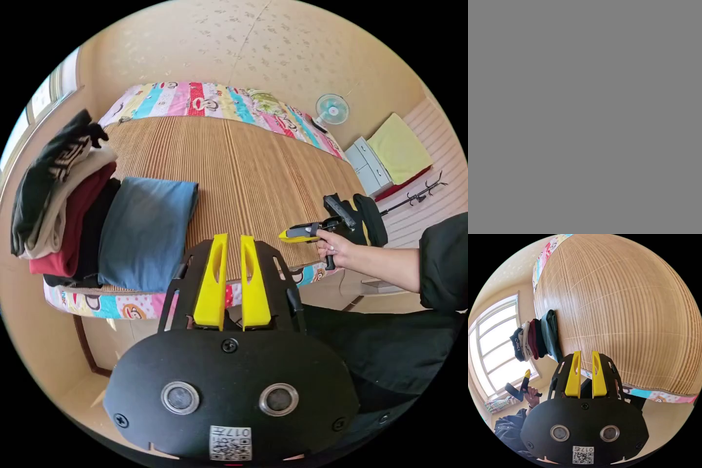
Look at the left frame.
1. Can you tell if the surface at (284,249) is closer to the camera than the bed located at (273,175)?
Yes
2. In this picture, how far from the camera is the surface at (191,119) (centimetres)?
47.5 cm
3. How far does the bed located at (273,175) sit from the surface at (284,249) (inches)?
11.8 in
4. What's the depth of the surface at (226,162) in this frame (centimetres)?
45.4 cm
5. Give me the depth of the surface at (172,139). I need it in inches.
16.4 in
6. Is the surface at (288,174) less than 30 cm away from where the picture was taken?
No
